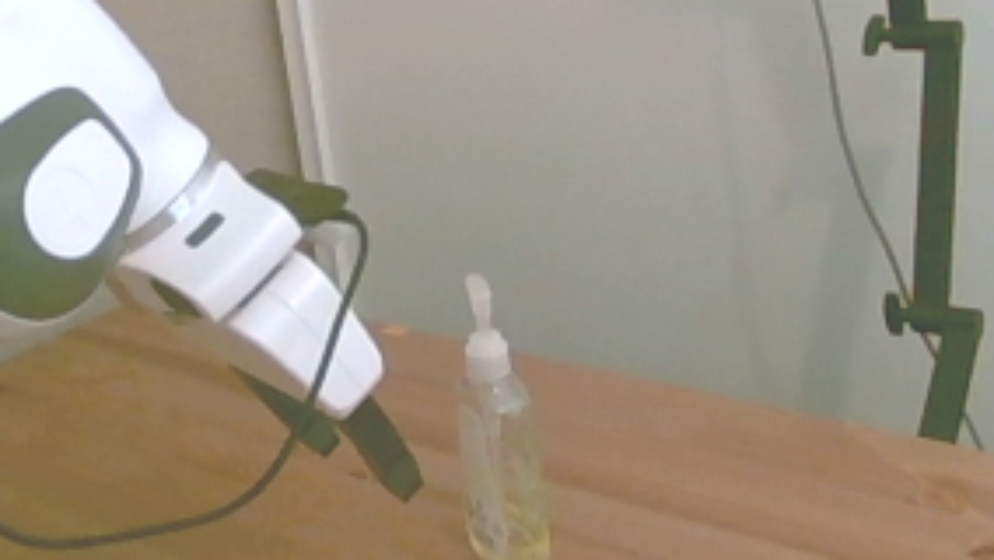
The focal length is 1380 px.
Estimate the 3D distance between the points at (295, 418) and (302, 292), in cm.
18.3
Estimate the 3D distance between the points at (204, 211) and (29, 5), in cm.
13.1
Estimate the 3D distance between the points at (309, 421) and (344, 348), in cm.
17.1
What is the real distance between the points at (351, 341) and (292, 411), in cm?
16.4
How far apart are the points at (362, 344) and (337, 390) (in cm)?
2.5
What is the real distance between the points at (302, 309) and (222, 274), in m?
0.042
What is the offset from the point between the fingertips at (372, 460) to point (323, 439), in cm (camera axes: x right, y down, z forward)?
-3.0, -0.6, 2.9
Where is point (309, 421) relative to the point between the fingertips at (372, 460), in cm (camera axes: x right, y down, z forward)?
-3.8, -1.7, 2.3
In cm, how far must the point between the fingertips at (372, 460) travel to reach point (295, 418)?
5.3
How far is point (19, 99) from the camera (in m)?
0.618
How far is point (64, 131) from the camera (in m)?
0.607
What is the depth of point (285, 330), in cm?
65.5
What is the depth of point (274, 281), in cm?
66.4
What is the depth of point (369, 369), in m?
0.675
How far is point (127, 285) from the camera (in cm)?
68.6
